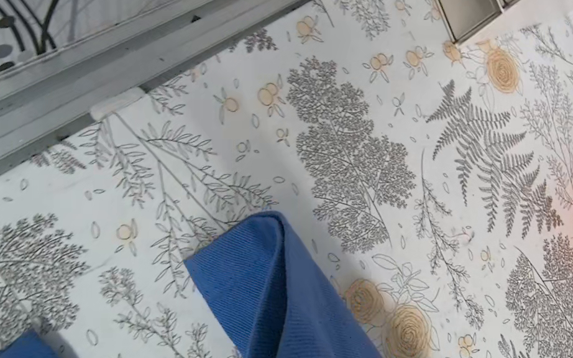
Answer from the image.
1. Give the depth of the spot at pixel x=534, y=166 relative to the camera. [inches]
The depth is 14.6 in.
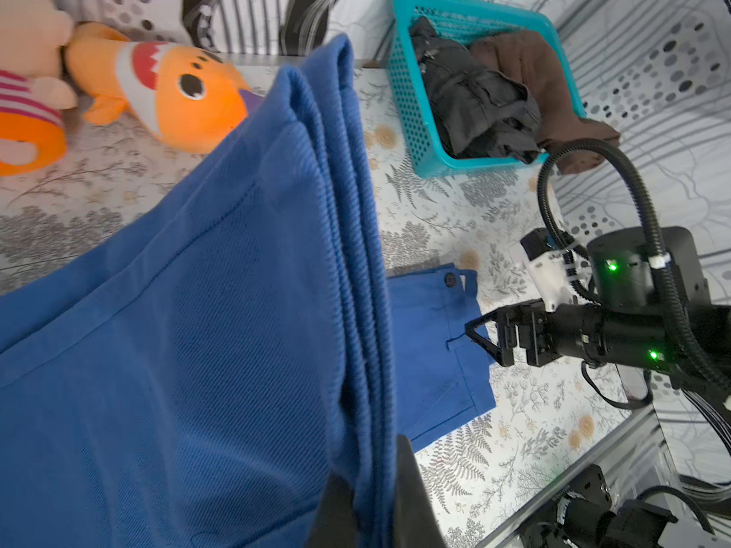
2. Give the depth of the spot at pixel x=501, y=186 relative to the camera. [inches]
The depth is 23.0 in.
